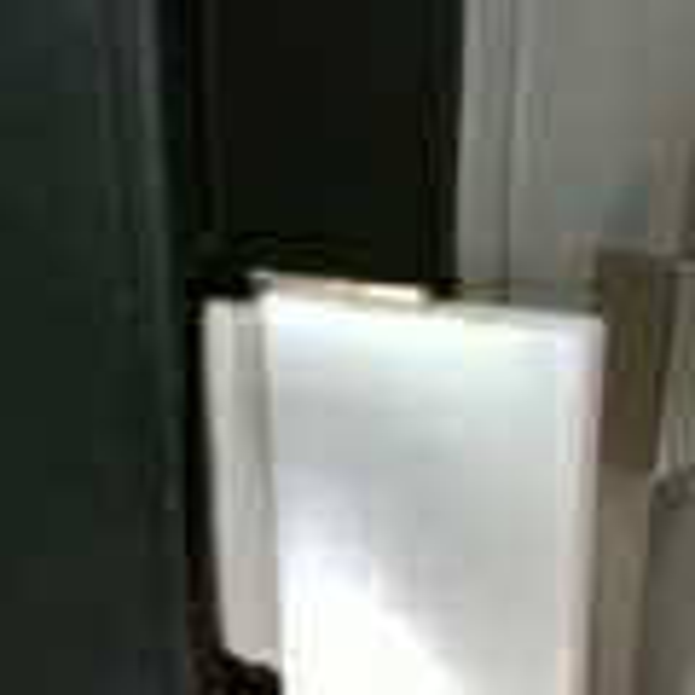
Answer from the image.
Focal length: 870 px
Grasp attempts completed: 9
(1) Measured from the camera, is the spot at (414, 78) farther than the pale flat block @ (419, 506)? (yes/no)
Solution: yes
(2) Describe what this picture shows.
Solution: A blurry close-up shows a glossy white panel-like object in front of dark surfaces, with a grey surface and brownish box-like shapes on the right.
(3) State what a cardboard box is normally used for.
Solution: A cardboard box is normally used for storing or carrying things.
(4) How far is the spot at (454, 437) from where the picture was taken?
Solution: The spot at (454, 437) has a depth from the camera of 74 millimeters.
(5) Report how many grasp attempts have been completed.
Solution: 9 grasp attempts have been completed.
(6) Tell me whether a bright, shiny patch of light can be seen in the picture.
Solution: Yes, there is a bright, shiny patch of light.
